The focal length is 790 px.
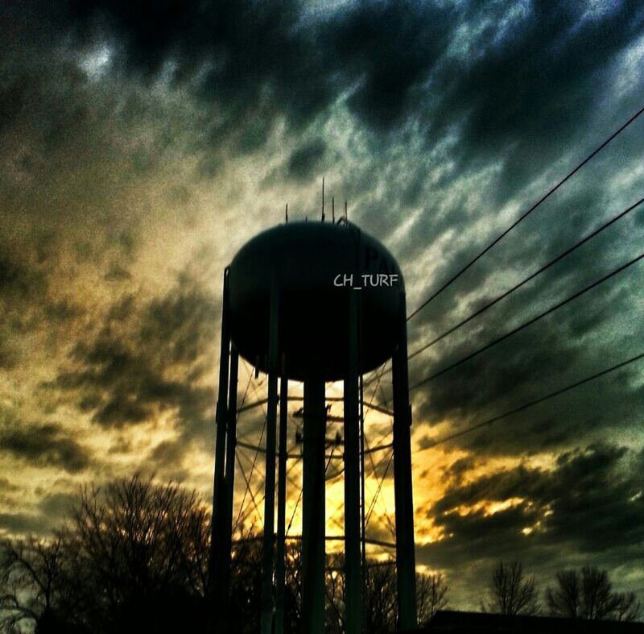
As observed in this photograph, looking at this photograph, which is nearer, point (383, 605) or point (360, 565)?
point (360, 565)

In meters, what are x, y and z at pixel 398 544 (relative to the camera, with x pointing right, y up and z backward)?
(1.67, -5.01, -17.34)

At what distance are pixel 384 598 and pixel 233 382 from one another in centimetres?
2667

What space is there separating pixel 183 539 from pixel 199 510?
1564mm

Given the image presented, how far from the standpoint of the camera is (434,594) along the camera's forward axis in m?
45.3

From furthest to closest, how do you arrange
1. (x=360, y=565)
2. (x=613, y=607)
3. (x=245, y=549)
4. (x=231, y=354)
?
(x=613, y=607) > (x=245, y=549) > (x=231, y=354) > (x=360, y=565)

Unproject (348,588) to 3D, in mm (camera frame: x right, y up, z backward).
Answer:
(535, -5385, -15648)

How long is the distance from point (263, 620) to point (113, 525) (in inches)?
856

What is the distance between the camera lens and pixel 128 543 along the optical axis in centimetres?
3550

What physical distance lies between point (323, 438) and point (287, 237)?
186 inches

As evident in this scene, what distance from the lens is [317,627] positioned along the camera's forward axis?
18188 mm

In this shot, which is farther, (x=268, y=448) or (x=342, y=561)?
(x=342, y=561)

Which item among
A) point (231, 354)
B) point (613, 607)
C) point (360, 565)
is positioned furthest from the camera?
point (613, 607)

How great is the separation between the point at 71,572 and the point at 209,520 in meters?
6.46

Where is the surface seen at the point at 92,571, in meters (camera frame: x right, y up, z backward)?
(-10.14, -11.26, -34.91)

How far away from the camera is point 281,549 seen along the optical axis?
16.2 m

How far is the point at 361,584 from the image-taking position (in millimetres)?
17047

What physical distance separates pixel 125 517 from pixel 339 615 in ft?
74.2

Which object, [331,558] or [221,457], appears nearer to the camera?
[221,457]

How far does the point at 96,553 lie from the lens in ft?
114

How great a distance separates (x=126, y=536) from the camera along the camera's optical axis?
35719 mm

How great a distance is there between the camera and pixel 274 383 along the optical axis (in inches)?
659

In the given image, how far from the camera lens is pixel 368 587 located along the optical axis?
139ft
